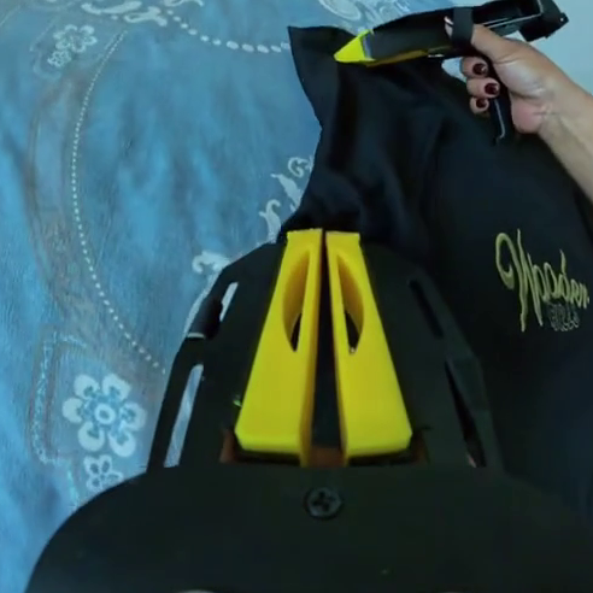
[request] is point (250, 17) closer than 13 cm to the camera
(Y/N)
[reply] N.
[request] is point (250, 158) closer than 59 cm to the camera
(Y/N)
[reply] Y.
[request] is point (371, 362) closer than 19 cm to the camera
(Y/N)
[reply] Y.
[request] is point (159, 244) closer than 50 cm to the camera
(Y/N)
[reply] Y.
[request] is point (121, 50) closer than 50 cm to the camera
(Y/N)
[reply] Y.
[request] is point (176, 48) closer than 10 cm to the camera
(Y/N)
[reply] N.
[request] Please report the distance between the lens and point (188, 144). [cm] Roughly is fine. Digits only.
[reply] 24
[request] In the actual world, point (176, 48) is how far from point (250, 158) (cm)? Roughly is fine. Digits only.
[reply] 15
